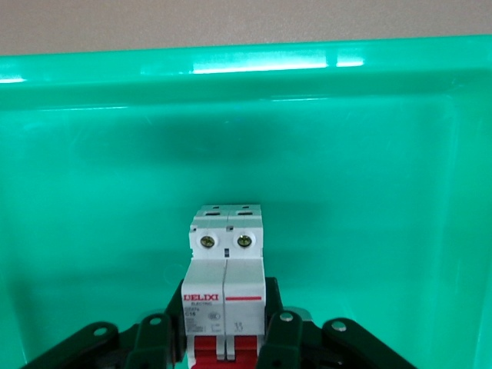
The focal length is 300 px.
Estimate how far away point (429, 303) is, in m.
0.199
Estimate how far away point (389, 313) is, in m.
0.202
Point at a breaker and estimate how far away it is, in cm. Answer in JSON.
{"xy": [223, 290], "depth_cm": 12.5}
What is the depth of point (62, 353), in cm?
9.6
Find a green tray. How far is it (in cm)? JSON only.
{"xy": [357, 141], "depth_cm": 17.3}
